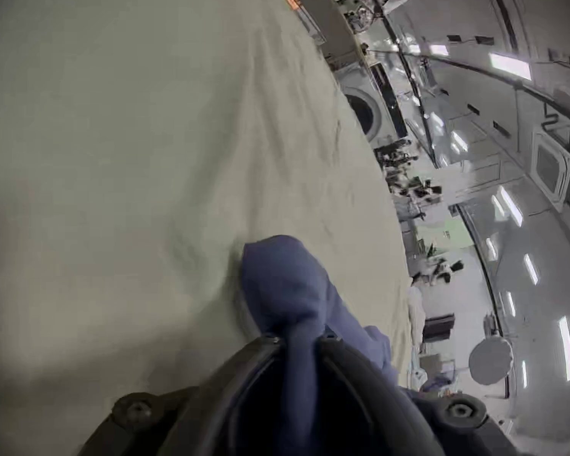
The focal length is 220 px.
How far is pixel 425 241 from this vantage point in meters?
4.06

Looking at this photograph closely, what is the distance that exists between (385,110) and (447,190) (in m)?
5.41

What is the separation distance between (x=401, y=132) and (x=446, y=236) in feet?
12.86

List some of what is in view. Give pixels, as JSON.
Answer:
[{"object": "shirt", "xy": [284, 282]}]

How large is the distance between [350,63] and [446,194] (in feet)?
19.04

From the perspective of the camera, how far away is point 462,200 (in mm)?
4832

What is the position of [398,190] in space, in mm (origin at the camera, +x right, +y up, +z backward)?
(2355, 783, -4084)

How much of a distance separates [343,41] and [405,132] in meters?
0.81

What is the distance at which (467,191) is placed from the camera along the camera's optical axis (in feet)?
15.37

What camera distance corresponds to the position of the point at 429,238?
4082 mm

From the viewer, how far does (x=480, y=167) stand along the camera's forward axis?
13.963ft

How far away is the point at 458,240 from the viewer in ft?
12.36

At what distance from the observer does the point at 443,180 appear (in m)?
4.96

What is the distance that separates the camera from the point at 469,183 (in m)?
4.60

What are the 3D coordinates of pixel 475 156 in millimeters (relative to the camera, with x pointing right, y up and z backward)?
(5570, 2134, -4498)
